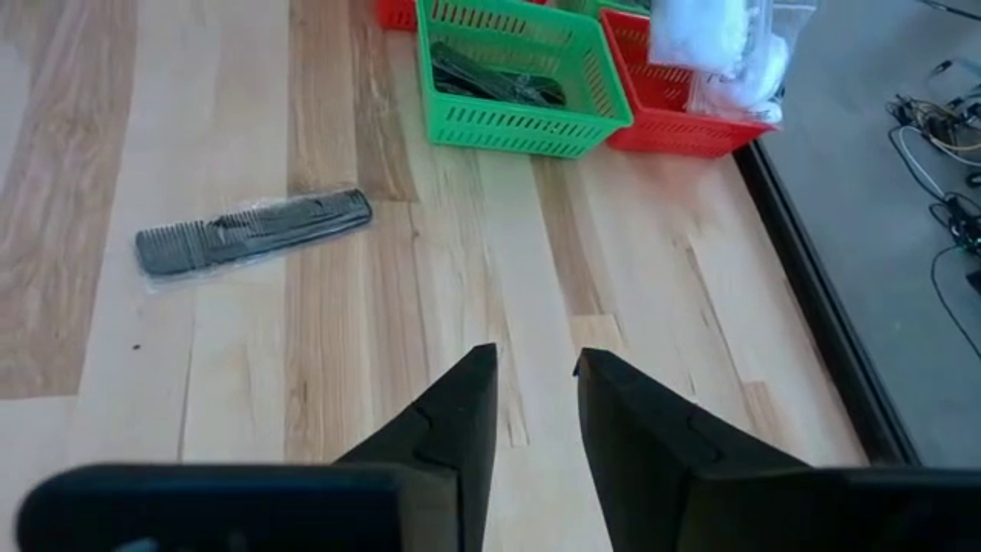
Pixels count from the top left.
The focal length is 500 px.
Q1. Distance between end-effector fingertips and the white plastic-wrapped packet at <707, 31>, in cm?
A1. The gap is 38.8 cm.

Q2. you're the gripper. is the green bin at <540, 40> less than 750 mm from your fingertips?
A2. yes

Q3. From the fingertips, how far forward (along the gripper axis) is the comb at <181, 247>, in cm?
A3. 16.1 cm forward.

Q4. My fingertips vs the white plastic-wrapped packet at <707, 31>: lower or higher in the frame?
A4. In the frame, the fingertips appear lower than the white plastic-wrapped packet at <707, 31>.

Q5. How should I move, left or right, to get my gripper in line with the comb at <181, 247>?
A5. It's left for the comb at <181, 247>.

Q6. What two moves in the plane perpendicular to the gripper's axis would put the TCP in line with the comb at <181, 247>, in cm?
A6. The in-plane displacement from the gripper axis to the comb at <181, 247> amounts to 17.9 cm left and 2.3 cm down.

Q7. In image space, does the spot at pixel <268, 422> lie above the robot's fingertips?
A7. No.

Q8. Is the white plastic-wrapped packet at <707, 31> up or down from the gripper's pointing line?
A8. Move up.

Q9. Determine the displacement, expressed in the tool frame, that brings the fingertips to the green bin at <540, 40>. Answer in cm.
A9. Go 2.8 cm right, 9.5 cm up and 35.1 cm forward.

